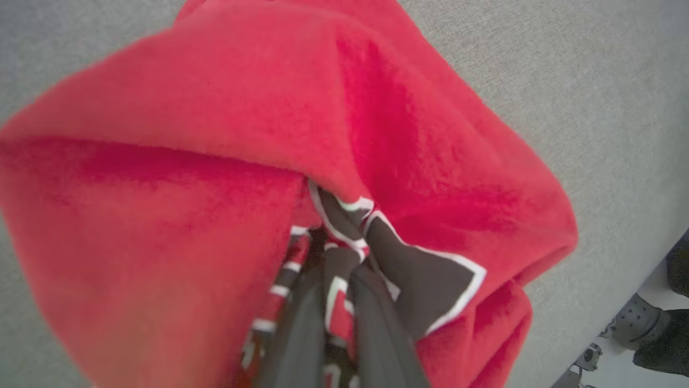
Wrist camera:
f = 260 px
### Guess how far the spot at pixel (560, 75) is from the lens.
The camera sees the spot at pixel (560, 75) at a depth of 17.2 cm.

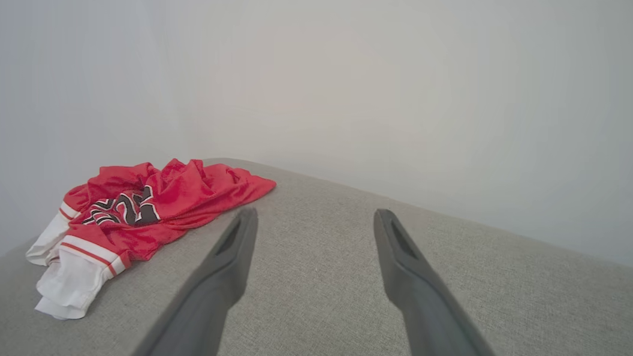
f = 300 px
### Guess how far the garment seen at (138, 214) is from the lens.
The camera sees the garment seen at (138, 214) at a depth of 36.5 cm.

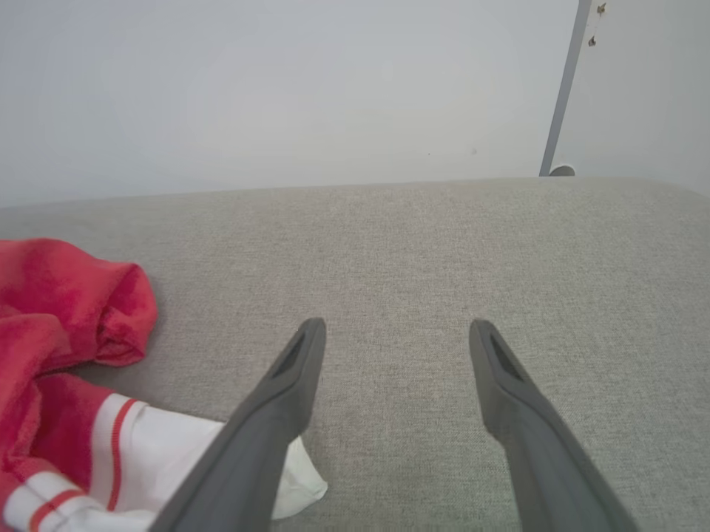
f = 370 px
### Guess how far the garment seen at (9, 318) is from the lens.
The camera sees the garment seen at (9, 318) at a depth of 16.6 cm.

